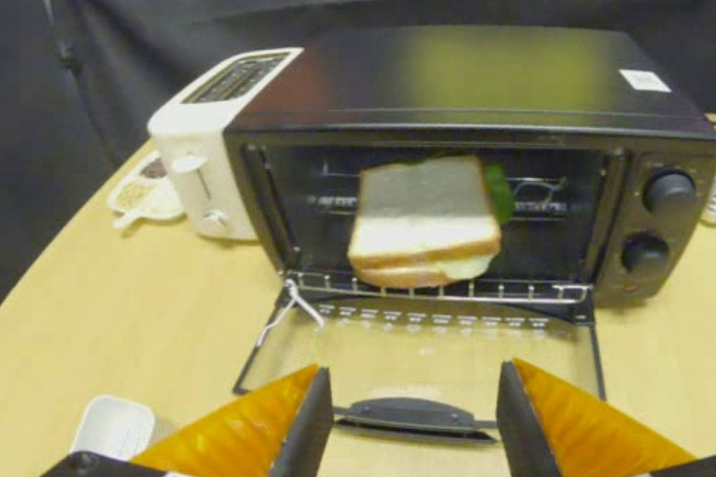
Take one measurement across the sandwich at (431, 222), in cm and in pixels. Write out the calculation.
Actual size ≈ 10.2 cm
Opposite edges: (348, 234), (494, 214)
Size in the image = √((494 - 348)² + (234 - 214)²) = 147 px
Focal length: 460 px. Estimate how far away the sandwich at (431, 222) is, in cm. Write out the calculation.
Distance from the camera = focal length · actual size / size in the image = 460 · 10.2 / 147 = 31.9 cm
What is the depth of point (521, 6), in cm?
64.4
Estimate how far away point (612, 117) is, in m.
0.25
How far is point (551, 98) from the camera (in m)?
0.28
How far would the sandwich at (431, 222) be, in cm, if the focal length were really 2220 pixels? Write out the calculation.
Distance from the camera = focal length · actual size / size in the image = 2220 · 10.2 / 147 = 154.0 cm
